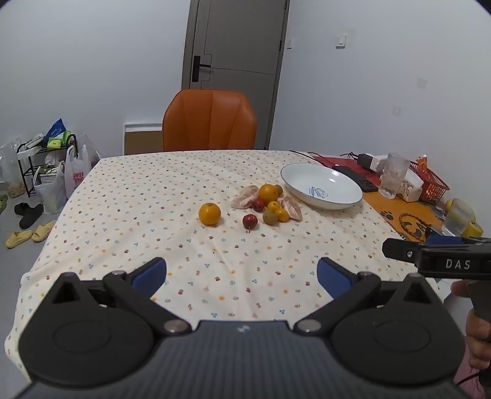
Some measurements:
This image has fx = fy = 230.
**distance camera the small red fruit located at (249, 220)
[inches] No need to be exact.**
16 in

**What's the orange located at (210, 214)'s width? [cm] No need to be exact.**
4 cm

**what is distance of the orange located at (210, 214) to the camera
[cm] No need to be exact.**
39 cm

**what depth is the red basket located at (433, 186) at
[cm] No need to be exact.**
58 cm

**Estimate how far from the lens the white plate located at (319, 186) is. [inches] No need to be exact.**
23 in

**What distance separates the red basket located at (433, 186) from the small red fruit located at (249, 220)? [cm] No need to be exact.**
68 cm

